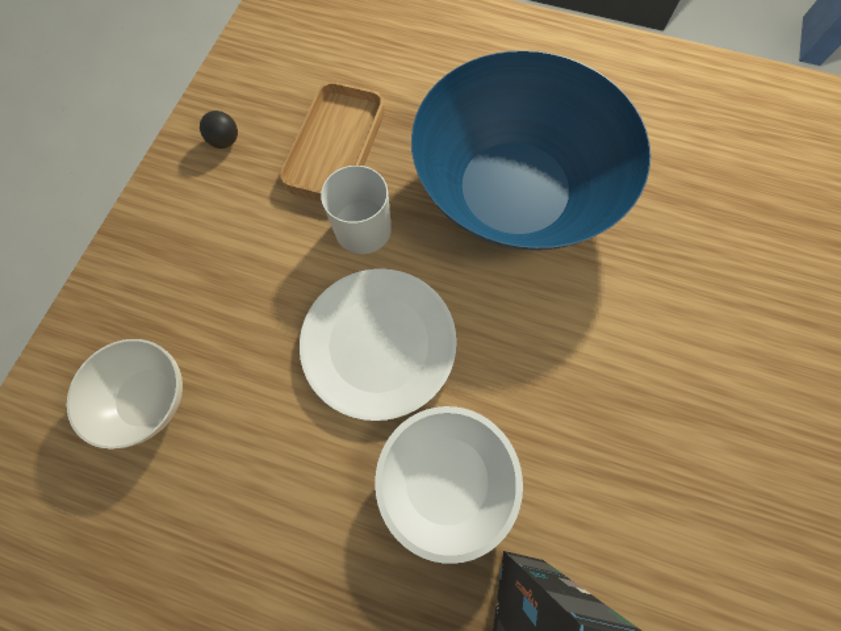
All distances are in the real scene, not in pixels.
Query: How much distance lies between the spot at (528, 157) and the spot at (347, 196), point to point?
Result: 18.0 centimeters
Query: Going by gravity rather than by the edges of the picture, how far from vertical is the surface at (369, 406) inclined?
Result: 68 deg
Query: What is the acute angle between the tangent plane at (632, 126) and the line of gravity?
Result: 22 deg
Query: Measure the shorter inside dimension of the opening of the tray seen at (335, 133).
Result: 6.3 centimeters
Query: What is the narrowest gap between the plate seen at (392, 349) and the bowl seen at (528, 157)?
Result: 5.7 centimeters
